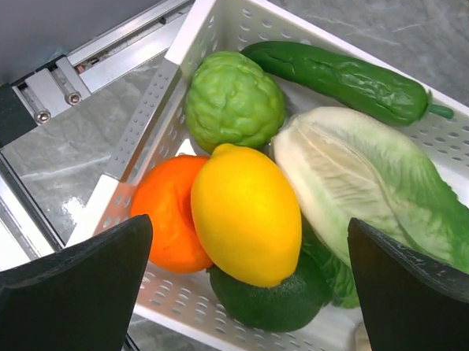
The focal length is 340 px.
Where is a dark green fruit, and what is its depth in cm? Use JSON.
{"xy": [269, 297], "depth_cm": 22.1}
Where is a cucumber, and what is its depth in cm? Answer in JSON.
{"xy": [340, 77], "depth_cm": 21.6}
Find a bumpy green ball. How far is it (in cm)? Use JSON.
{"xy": [233, 101], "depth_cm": 21.9}
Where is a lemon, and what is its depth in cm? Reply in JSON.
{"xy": [245, 211], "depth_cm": 18.3}
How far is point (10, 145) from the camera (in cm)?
27.0
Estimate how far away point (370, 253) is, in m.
0.117
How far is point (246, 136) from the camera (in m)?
0.230
